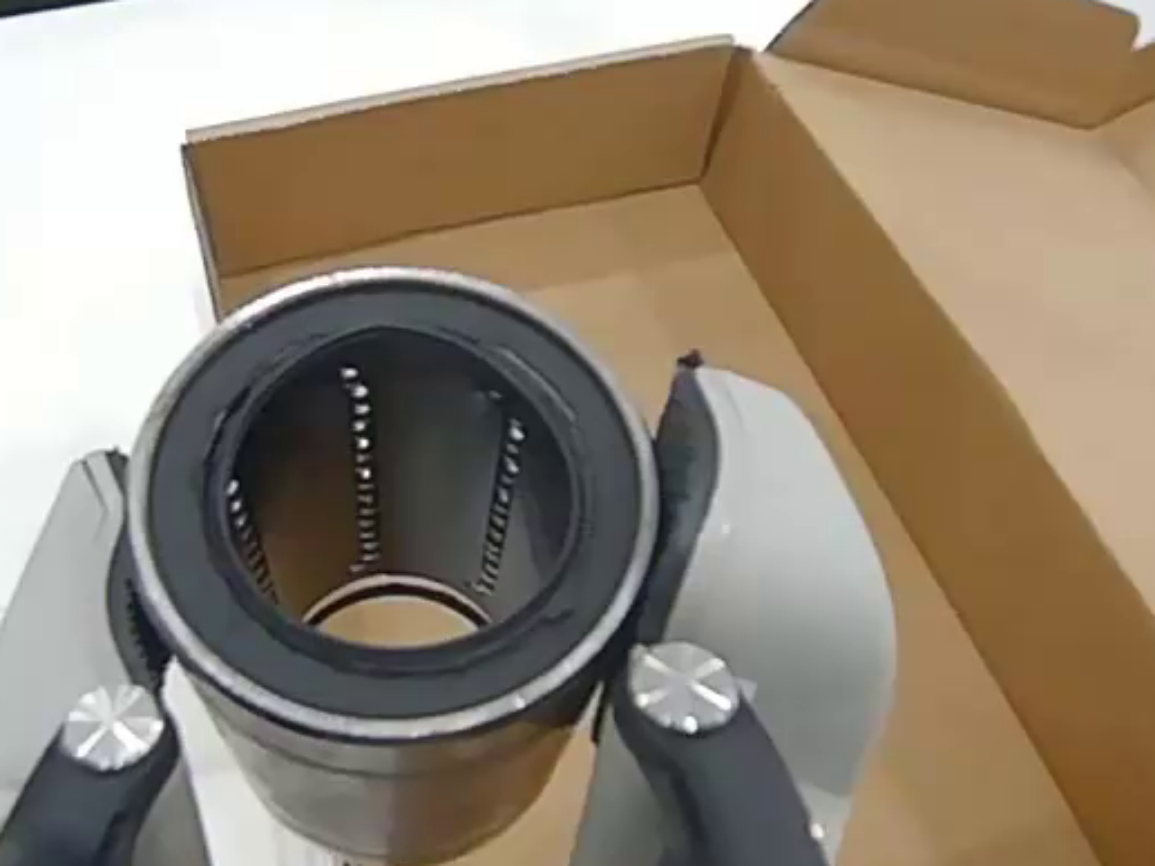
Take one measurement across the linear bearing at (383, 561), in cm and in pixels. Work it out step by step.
Actual size ~ 5.2 cm
Opposite edges: (194, 680), (630, 408)
Size in the image = sqrt((630 - 194)**2 + (680 - 408)**2) = 514 px
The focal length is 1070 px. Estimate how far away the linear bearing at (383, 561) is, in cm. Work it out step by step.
Distance from the camera = focal length * actual size / size in the image = 1070 * 5.2 / 514 = 10.8 cm
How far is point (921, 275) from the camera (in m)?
0.32
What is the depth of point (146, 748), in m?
0.09
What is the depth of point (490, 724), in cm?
9.9
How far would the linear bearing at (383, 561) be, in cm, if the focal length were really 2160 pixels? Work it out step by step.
Distance from the camera = focal length * actual size / size in the image = 2160 * 5.2 / 514 = 21.9 cm
